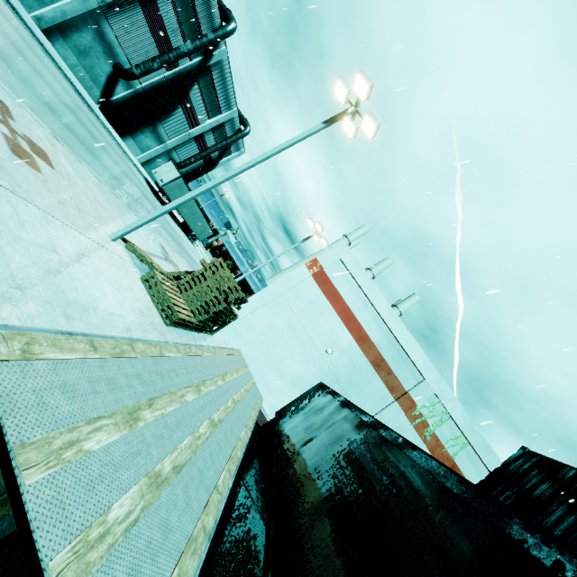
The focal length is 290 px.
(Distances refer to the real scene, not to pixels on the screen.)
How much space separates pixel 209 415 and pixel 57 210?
6239mm

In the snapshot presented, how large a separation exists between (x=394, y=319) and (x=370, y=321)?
1.65m

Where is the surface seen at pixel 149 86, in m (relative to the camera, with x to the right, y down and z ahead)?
(-14.55, -21.15, 30.14)

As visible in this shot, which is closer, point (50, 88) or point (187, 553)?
point (187, 553)

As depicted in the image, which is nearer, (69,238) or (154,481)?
(154,481)

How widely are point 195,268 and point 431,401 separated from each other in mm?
24461

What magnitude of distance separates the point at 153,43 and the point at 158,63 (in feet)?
6.49

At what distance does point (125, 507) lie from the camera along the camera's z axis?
1916mm

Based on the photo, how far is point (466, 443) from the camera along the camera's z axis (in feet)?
60.9

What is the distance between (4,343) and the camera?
1.63 metres

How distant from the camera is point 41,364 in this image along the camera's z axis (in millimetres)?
1826

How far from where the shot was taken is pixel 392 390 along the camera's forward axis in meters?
19.2

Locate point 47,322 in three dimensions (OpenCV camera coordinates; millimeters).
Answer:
(-3654, 512, 4371)

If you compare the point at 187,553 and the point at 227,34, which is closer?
the point at 187,553

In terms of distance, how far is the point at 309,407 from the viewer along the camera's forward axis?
11.4 metres

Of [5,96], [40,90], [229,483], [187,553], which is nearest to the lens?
[187,553]

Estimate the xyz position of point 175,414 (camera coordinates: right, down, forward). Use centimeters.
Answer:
(-129, 144, 330)

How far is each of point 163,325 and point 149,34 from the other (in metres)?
31.2

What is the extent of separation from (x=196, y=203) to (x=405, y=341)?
32.0 meters

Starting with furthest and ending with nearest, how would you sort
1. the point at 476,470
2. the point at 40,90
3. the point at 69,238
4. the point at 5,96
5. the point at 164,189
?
the point at 164,189, the point at 476,470, the point at 40,90, the point at 5,96, the point at 69,238

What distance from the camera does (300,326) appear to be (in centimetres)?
1998

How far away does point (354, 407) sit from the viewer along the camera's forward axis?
8.36m

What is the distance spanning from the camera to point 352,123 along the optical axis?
1120 centimetres
